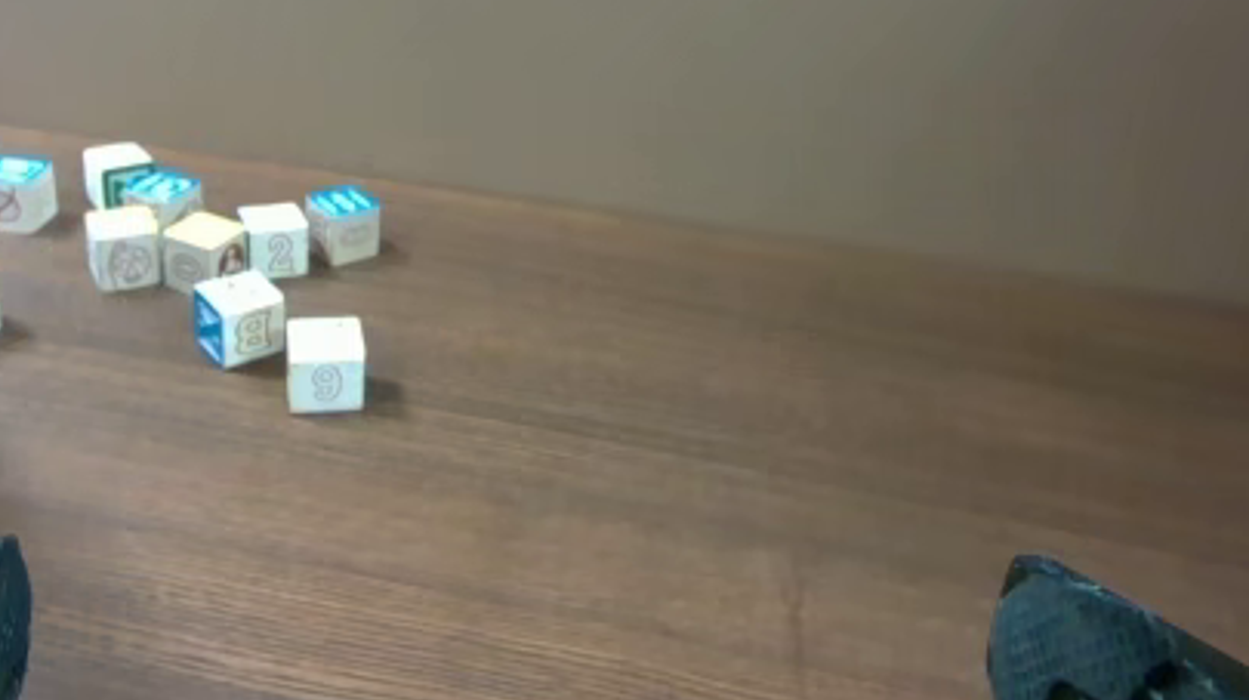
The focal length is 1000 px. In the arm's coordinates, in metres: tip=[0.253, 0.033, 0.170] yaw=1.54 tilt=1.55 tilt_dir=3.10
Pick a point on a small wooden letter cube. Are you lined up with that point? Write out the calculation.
Small wooden letter cube: at (208, 238)
Going straight down, the gripper lands: below the image
Offset right in the image ≈ -0.131 m
Offset up in the image ≈ 0.363 m
Image right, in the arm's axes = (cos(yaw), sin(yaw)) = (cos(1.54), sin(1.54)) = (0.031, 1.000)
Image up, in the arm's axes = (-sin(yaw), cos(yaw)) = (-1.000, 0.031)
Move = offset right · image right + offset up · image up = -0.131 · (0.031, 1.000) + 0.363 · (-1.000, 0.031) = (-0.367, -0.120) m
New position = tip + move = (0.253, 0.033) + (-0.367, -0.120) = (-0.114, -0.087) m
Distance to move = √((-0.367)² + (-0.120)²) = 0.386 m
Lined up (within 0.02 m)? 0.386 ≥ 0.02, so no
